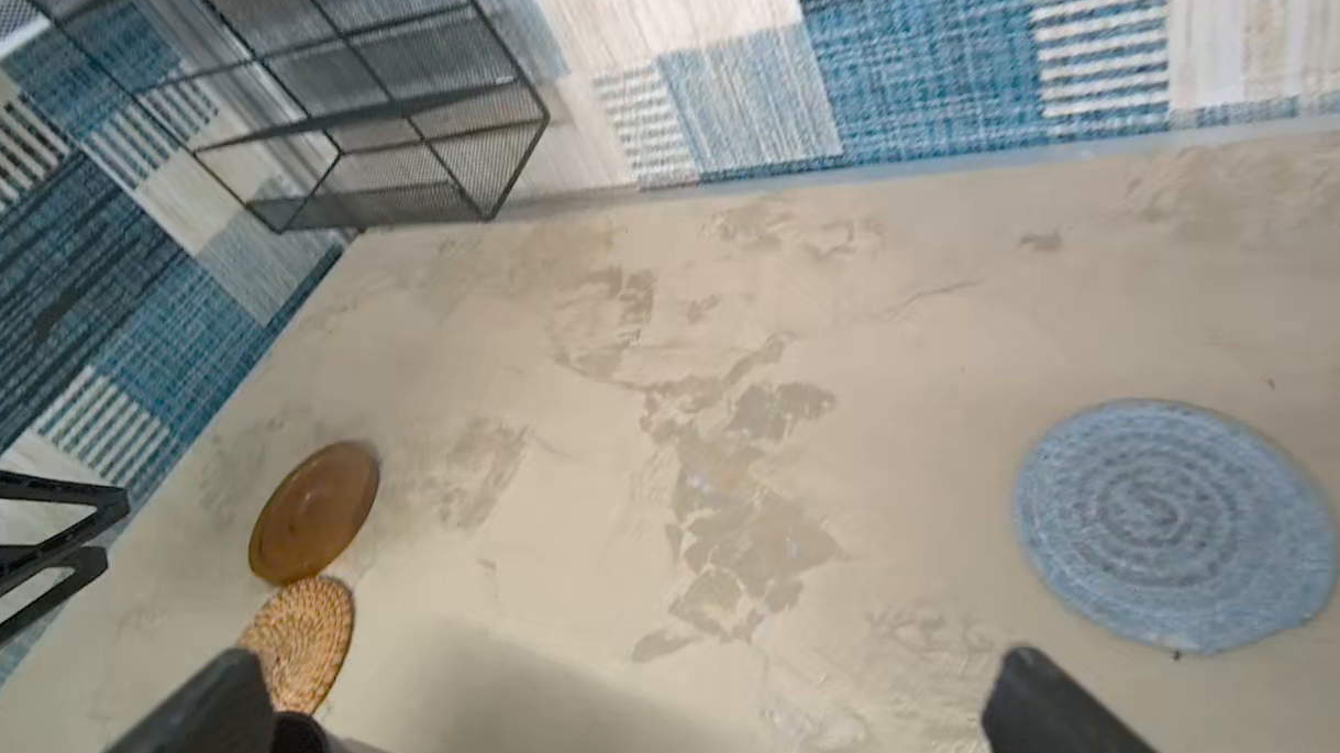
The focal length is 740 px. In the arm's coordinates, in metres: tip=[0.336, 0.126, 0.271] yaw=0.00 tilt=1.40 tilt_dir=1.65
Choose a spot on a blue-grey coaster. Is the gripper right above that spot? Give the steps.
Blue-grey coaster: at (1175, 526)
Where the gripper would land: below the image
Offset right in the image ~ 0.134 m
Offset up in the image ~ 0.136 m
Image right, in the arm's axes = (cos(yaw), sin(yaw)) = (cos(0.00), sin(0.00)) = (1.000, 0.000)
Image up, in the arm's axes = (-sin(yaw), cos(yaw)) = (0.000, 1.000)
Move = offset right * image right + offset up * image up = 0.134 * (1.000, 0.000) + 0.136 * (0.000, 1.000) = (0.134, 0.136) m
New position = tip + move = (0.336, 0.126) + (0.134, 0.136) = (0.470, 0.262) m
Distance to move = sqrt(0.134**2 + 0.136**2) = 0.191 m
Lined up (within 0.02 m)? 0.191 >= 0.02, so no
